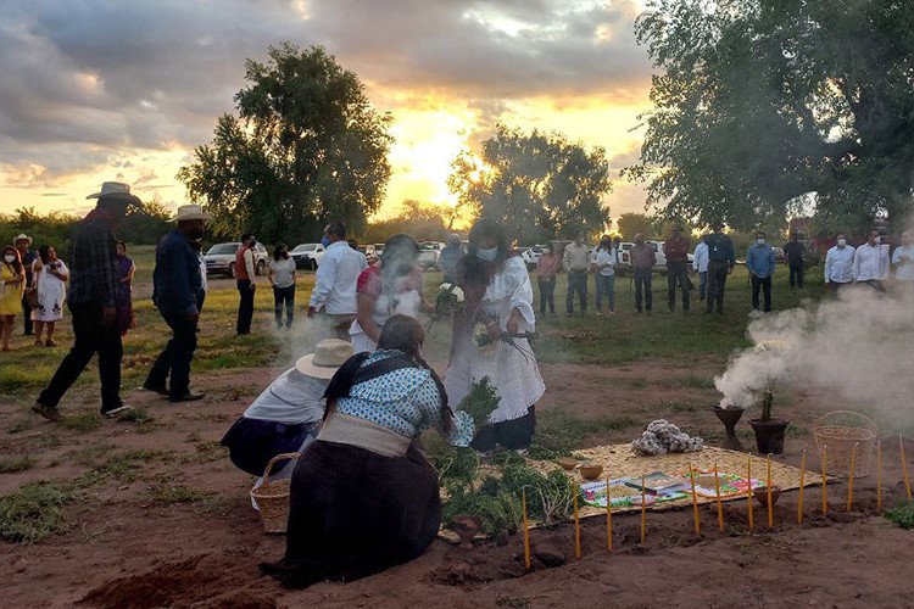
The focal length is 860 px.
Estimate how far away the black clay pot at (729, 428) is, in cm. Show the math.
Edge pixels: (728, 407), (728, 448)
Physical size: about 35.4 cm
Apparent size = 448 - 407 = 41 px
Depth = focal length * physical size / apparent size = 860 * 35.4 / 41 = 742.5 cm
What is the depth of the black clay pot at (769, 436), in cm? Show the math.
Edge pixels: (749, 422), (789, 422)
Physical size: about 33.0 cm
Apparent size = 789 - 749 = 40 px
Depth = focal length * physical size / apparent size = 860 * 33.0 / 40 = 709.5 cm
